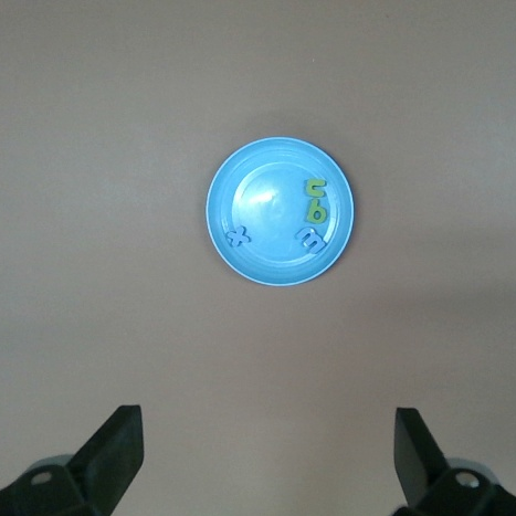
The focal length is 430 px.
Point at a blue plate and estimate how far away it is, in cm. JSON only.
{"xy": [281, 199], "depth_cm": 59.3}
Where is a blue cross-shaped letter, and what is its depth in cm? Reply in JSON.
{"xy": [237, 237], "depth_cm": 59.9}
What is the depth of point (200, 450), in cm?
66.4
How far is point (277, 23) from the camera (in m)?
0.56
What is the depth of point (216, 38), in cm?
56.9
